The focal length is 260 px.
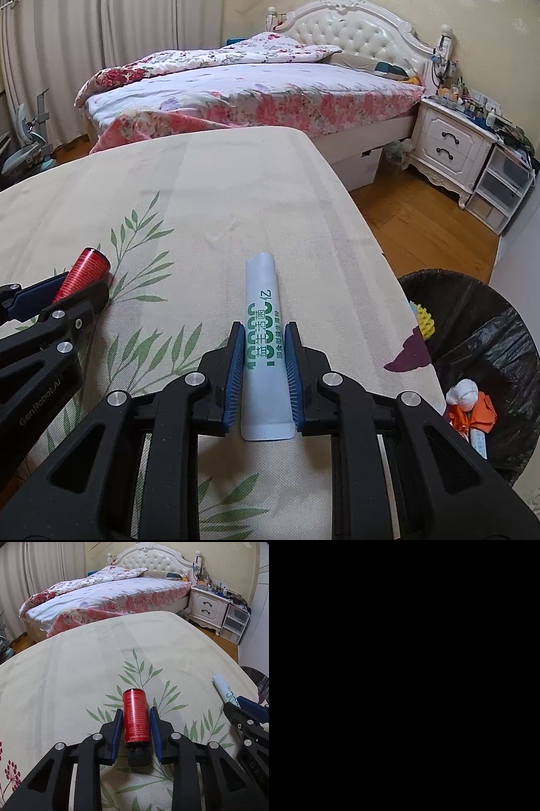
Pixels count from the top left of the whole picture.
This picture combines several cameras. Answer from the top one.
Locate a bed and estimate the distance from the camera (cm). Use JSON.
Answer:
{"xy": [247, 88], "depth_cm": 57.3}

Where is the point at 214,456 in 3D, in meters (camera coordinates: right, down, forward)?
(-0.024, 0.082, 0.089)

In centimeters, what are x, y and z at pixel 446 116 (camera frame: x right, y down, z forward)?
(106.4, -91.8, 105.2)

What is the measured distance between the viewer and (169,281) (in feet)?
0.488

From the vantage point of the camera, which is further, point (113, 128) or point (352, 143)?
point (352, 143)

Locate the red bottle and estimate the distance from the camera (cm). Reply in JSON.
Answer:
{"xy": [85, 272], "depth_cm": 12.8}

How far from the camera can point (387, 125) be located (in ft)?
3.622

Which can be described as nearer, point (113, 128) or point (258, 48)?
point (113, 128)

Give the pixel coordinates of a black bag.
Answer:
[486, 333]

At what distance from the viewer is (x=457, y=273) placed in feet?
0.818

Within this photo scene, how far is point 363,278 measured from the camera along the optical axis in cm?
15.2

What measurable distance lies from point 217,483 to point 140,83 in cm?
129.1

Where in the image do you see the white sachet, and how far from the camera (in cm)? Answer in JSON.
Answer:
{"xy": [265, 328], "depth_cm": 11.7}

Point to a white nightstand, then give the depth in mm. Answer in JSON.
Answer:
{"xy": [452, 141], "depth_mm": 1124}

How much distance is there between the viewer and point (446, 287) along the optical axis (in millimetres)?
253

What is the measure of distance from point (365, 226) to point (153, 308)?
0.515 feet

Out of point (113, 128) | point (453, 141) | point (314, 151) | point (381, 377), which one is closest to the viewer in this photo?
point (381, 377)

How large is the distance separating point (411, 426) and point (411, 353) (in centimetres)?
7.8

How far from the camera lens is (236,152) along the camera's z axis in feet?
0.828

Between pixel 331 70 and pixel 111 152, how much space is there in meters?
1.292

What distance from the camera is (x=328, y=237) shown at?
0.173 meters

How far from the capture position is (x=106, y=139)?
0.371 meters
